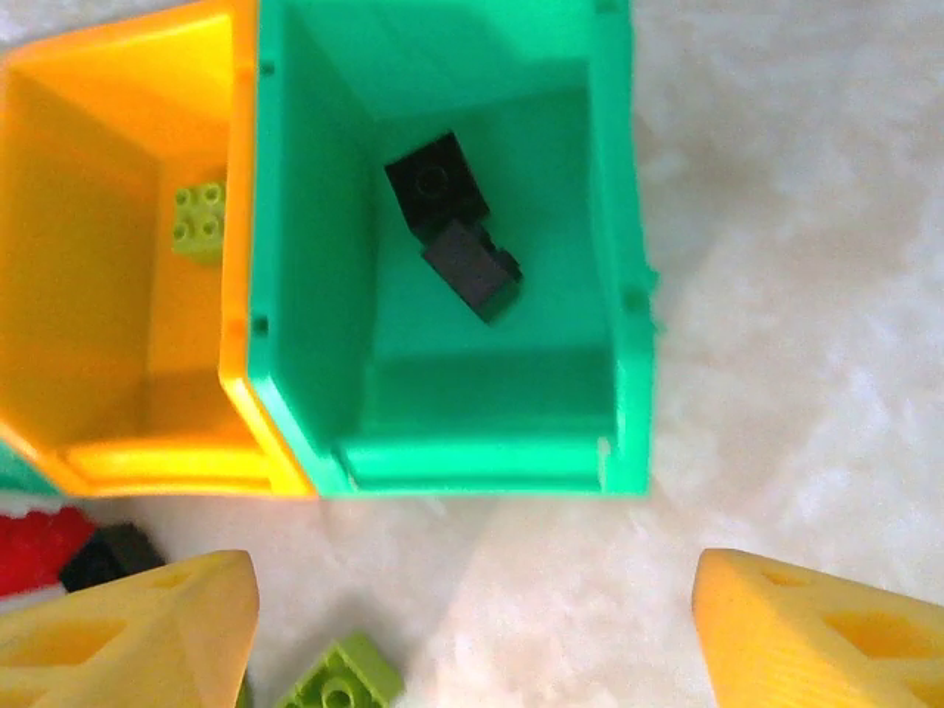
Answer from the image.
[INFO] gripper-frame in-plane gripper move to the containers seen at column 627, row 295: Right: 4 cm, up: 2 cm
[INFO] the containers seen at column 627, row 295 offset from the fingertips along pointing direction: 8 cm
